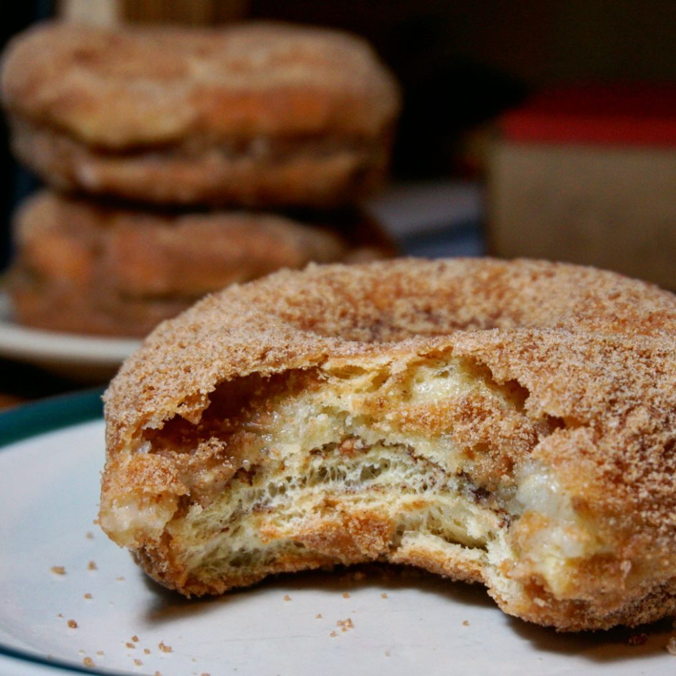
Query: How long is the cinnamon sugar donut at pixel 151,261, measured along its longest visible side?
A) 1.9 centimeters
B) 8.7 centimeters
C) 4.1 centimeters
D) 18.6 centimeters
Result: B)
